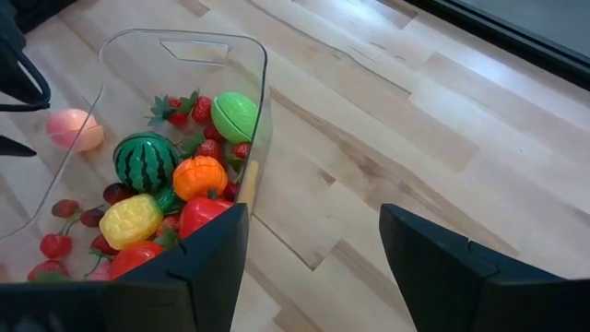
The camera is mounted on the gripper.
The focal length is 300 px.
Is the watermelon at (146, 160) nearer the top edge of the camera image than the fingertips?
Yes.
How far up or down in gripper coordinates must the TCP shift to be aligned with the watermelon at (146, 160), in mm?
You'd move 43 mm down.
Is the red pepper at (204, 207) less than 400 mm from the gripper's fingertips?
yes
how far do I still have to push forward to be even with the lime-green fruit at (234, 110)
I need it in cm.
Still 22.3 cm.
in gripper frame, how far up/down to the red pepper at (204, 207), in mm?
Move the gripper 75 mm down.
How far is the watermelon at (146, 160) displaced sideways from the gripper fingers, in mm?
154 mm left, approximately.
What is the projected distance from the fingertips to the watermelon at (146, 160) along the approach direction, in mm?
Looks like 177 mm.
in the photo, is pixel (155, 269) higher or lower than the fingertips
Pixel (155, 269) is lower in the photo.
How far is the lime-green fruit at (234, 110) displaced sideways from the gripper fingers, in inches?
Estimate: 2.9 in left.
